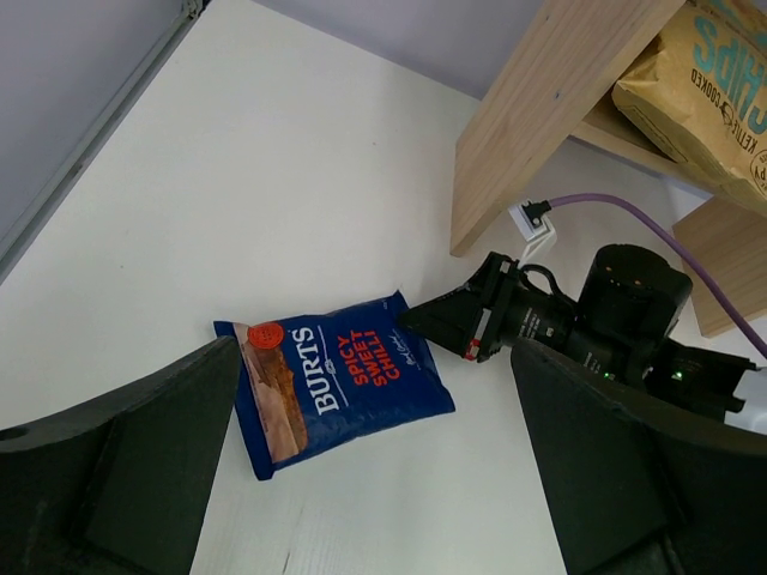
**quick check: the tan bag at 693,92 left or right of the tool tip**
Right.

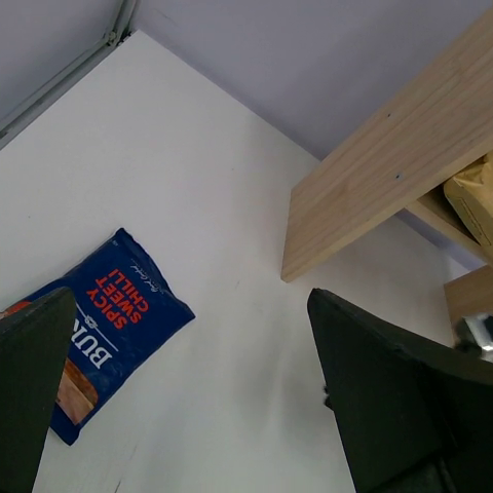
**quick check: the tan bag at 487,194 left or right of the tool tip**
Right.

